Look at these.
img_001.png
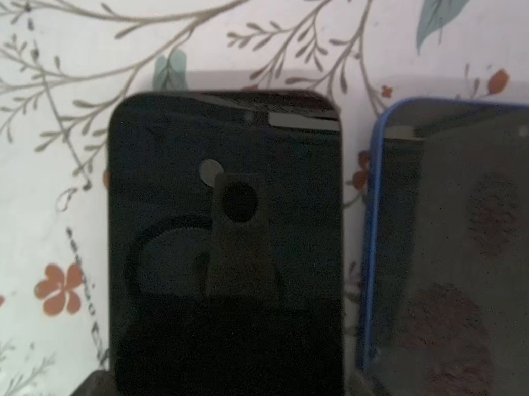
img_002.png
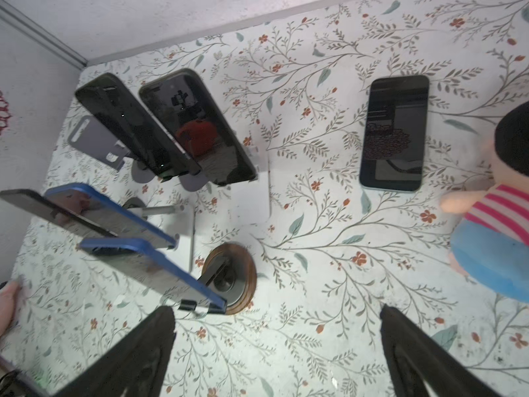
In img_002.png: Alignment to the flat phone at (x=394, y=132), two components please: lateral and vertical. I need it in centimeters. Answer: 15 right / 2 up
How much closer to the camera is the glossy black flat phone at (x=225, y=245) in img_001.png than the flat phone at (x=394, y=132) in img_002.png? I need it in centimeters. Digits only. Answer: 18
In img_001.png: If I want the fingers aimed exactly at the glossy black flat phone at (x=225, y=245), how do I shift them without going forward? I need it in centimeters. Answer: 0 left / 3 up
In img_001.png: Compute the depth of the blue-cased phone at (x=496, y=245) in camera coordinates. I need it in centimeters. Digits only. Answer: 10
